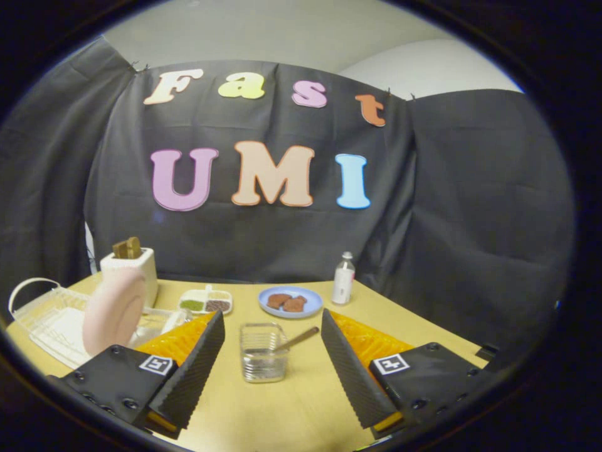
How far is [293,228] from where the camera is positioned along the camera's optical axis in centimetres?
95.0

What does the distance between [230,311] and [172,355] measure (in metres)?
0.52

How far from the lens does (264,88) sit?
2.737 ft

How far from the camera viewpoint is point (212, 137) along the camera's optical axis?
0.79 m

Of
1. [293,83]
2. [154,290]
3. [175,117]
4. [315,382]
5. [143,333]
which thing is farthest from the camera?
[293,83]

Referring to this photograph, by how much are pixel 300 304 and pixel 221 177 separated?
0.67 m

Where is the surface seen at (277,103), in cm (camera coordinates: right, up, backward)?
(-10.1, 72.1, -87.3)

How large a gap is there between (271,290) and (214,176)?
0.59m

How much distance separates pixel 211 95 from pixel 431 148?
4.121 feet

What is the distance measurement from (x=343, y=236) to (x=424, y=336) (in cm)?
67.4

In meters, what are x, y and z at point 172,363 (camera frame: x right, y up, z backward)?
(-0.052, -0.067, -0.054)

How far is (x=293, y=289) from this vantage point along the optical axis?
0.70 m

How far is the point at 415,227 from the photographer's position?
3.534 feet

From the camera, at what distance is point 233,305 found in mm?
563

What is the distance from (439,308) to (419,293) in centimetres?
17.6

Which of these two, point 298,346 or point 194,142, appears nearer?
point 298,346

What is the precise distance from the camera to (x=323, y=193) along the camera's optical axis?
38.64 inches

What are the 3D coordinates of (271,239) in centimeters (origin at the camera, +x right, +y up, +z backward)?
(-13.5, -7.0, -92.3)

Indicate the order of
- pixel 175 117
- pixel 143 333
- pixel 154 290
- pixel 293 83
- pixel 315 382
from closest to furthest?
pixel 315 382 → pixel 143 333 → pixel 154 290 → pixel 175 117 → pixel 293 83

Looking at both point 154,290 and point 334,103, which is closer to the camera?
point 154,290

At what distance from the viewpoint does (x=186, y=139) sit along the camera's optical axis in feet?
2.47

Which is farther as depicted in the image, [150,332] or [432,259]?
[432,259]

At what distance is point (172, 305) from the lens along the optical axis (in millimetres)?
475
